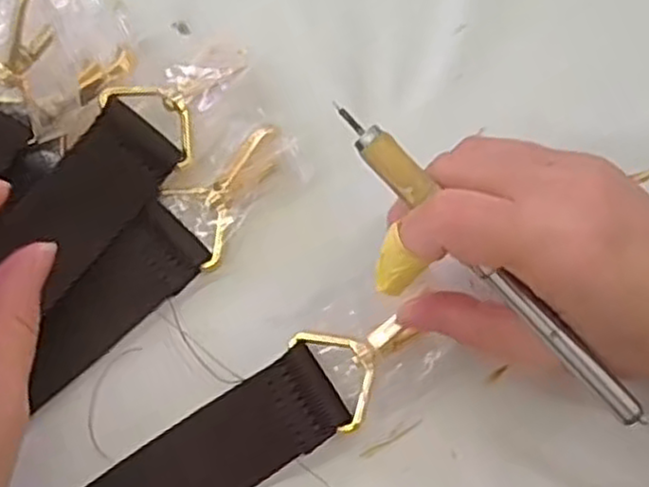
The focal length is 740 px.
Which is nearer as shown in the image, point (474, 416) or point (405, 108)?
point (474, 416)

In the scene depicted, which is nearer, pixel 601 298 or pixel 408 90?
pixel 601 298

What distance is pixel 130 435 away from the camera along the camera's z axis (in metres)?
0.28

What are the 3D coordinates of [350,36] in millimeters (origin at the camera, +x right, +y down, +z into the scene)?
(12, -96, 344)

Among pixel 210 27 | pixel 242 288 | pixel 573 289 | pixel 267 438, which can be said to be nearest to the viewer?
pixel 573 289

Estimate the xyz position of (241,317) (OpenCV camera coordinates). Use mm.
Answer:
(-34, 31, 305)

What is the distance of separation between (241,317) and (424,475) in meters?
0.10

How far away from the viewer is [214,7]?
0.35 meters

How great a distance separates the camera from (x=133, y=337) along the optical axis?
291mm

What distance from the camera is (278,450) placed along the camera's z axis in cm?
27.1

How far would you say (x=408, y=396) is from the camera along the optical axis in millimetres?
278

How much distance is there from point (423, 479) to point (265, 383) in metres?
0.07

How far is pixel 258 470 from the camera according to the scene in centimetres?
27.3

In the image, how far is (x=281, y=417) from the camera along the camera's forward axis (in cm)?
27.4

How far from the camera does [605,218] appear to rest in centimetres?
22.1

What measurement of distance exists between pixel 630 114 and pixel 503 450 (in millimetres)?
165

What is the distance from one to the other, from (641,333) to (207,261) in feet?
0.53

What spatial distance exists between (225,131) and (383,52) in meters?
0.09

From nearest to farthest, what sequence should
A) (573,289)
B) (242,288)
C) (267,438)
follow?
1. (573,289)
2. (267,438)
3. (242,288)

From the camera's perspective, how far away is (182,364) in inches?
11.37

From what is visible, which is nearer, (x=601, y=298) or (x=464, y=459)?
(x=601, y=298)

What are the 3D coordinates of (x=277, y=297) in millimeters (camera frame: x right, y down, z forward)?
(-19, 22, 306)

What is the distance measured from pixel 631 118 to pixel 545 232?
145mm
